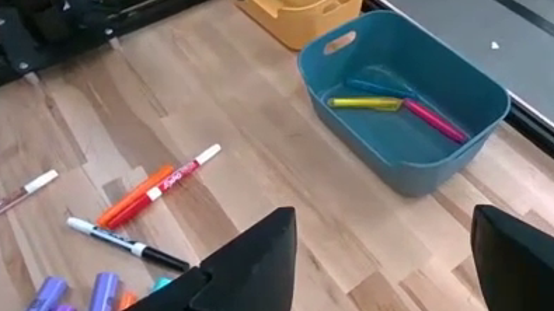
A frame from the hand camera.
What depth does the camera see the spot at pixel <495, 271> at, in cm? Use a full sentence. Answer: The spot at pixel <495, 271> has a depth from the camera of 8.6 centimeters.
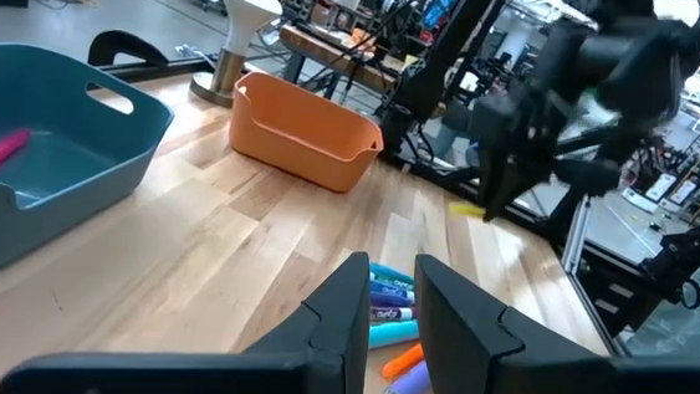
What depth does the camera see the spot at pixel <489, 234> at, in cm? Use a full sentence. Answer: The spot at pixel <489, 234> has a depth from the camera of 66.9 centimeters.
